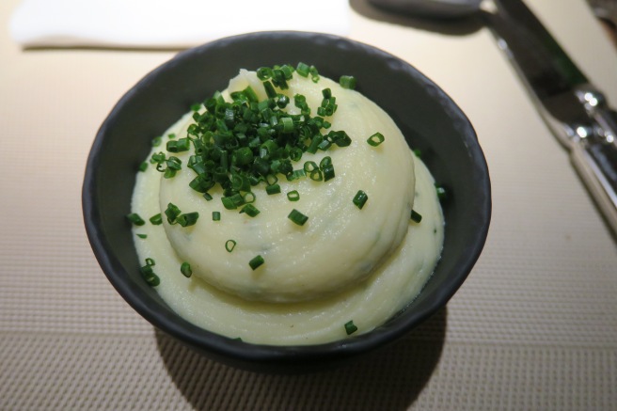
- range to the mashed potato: 176 mm.
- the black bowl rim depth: 155 mm.
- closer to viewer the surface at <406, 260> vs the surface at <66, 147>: The surface at <406, 260>.
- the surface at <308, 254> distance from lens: 175 mm.
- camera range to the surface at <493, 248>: 240 mm.
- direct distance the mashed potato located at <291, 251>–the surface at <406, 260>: 38 mm.
